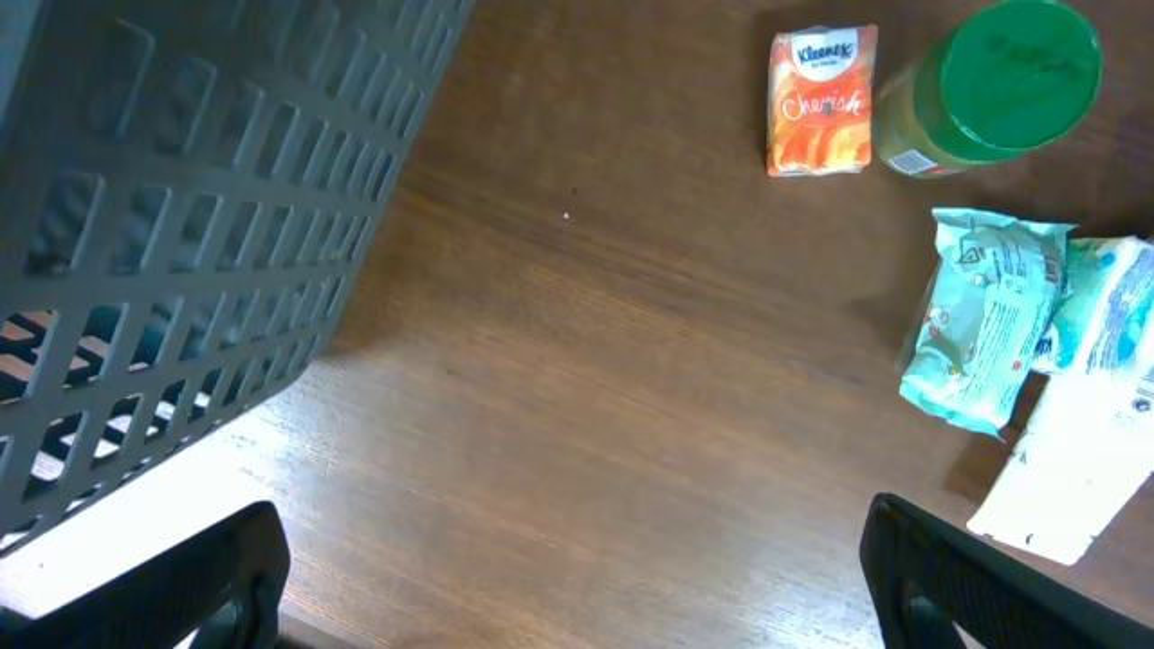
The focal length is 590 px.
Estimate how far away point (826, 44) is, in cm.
31.5
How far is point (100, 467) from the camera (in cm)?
18.8
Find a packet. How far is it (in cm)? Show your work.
Pixel: (819, 56)
Opposite edges: (769, 100), (871, 100)
Size in the image = 871 - 769 = 102 px
True size: about 5.4 cm
Depth = focal length * true size / size in the image = 590 * 5.4 / 102 = 31.2 cm
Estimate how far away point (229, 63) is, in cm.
15.7
